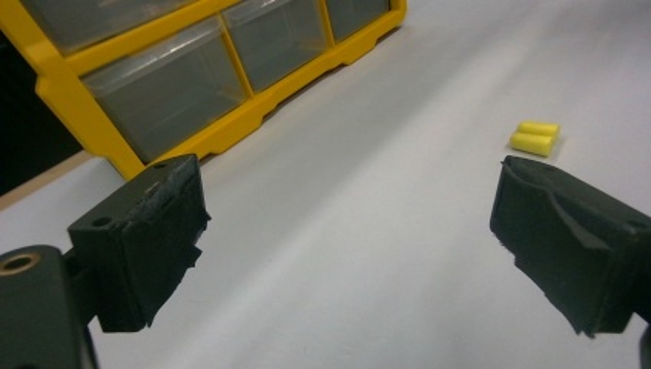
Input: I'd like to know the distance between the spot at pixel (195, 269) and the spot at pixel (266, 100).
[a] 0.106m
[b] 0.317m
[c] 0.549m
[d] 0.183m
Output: [d]
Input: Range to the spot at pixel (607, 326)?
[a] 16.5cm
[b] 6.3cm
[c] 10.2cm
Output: [b]
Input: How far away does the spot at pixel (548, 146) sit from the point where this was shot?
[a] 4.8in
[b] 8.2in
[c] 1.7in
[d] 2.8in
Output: [b]
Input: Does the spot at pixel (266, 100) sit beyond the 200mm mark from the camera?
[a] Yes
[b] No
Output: [a]
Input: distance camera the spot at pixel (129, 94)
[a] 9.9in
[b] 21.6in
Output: [a]
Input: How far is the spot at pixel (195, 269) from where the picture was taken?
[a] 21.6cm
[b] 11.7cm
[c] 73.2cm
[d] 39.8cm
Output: [a]
